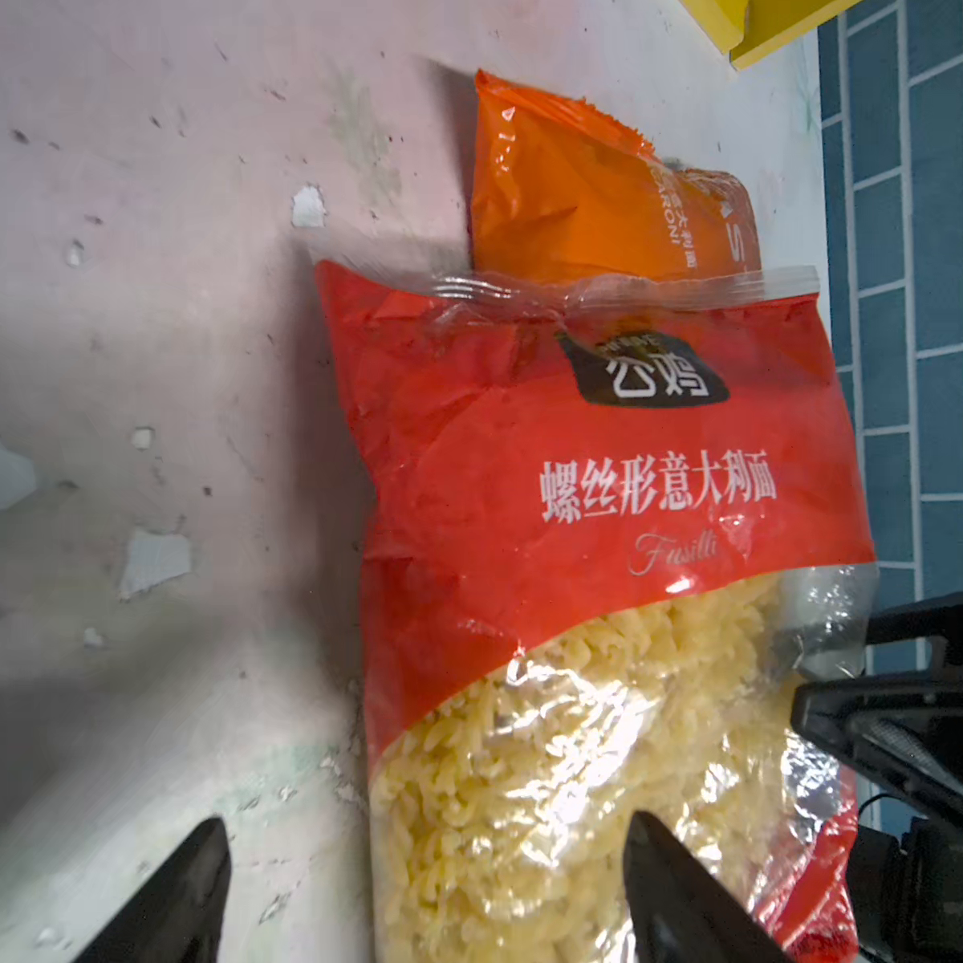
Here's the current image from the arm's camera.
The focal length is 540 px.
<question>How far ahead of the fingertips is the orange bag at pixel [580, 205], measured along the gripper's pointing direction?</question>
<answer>14.0 cm.</answer>
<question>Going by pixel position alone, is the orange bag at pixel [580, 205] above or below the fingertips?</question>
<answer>Above.</answer>
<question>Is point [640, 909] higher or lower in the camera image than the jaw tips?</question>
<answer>Lower.</answer>
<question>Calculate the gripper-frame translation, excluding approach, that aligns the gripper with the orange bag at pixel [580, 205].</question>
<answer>5.4 cm to the right; 9.6 cm up.</answer>
